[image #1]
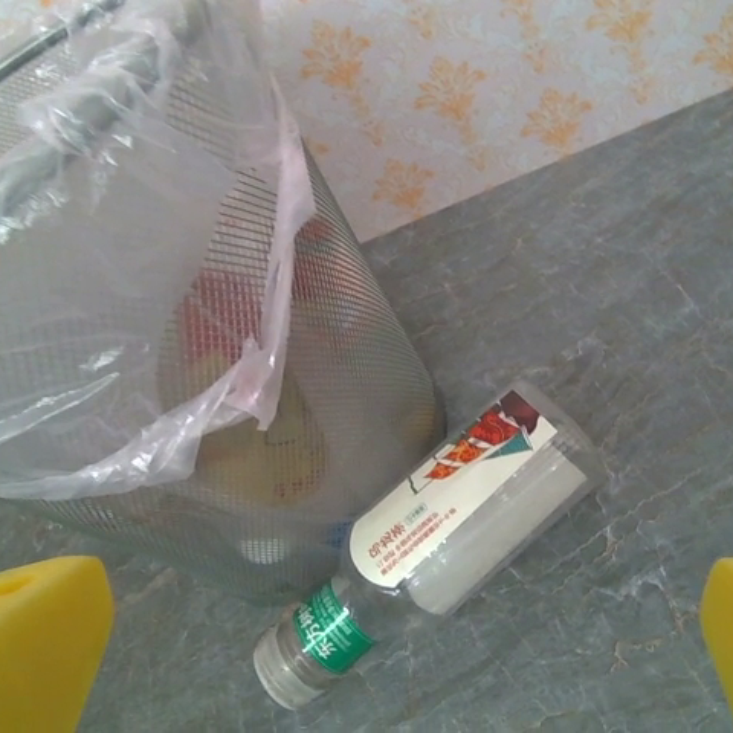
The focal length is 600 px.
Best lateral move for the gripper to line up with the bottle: right.
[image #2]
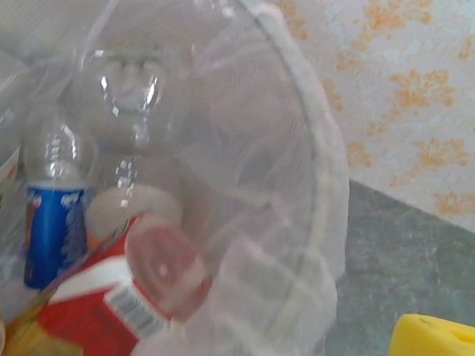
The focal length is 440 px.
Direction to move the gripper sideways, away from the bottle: right.
